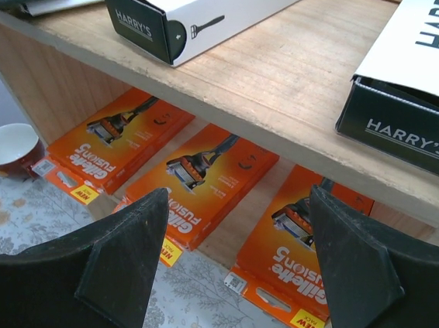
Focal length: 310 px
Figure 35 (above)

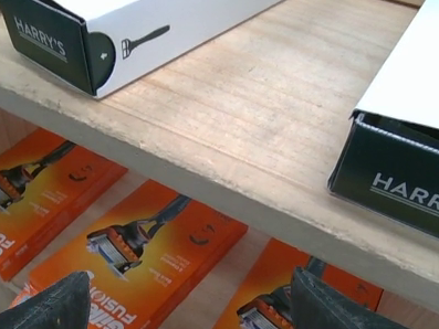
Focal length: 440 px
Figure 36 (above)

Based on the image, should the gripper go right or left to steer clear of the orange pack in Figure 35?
right
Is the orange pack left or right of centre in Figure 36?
left
